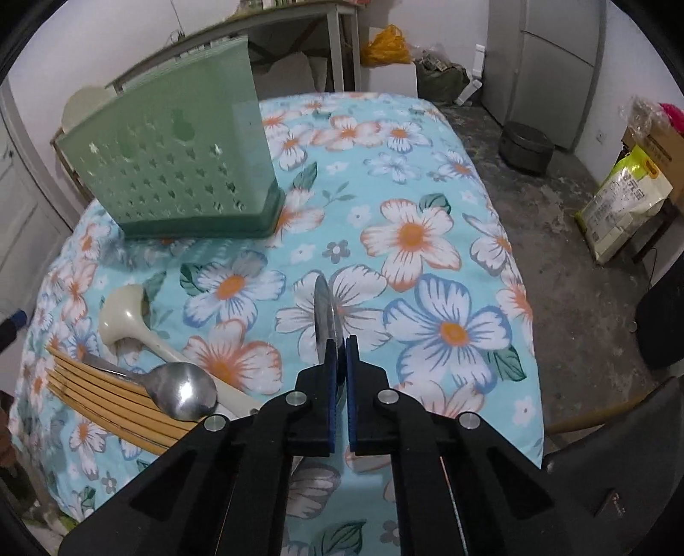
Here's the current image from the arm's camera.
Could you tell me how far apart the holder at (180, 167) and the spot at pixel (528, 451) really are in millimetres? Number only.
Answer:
281
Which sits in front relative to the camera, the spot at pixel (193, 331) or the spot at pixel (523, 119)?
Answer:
spot at pixel (193, 331)
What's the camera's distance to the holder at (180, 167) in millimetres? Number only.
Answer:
143
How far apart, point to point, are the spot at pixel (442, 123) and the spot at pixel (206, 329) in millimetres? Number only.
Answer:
344
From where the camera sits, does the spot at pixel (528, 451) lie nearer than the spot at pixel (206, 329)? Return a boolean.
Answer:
True
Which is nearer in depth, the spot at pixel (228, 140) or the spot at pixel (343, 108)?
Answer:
spot at pixel (228, 140)
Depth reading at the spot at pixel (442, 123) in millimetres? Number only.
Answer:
276
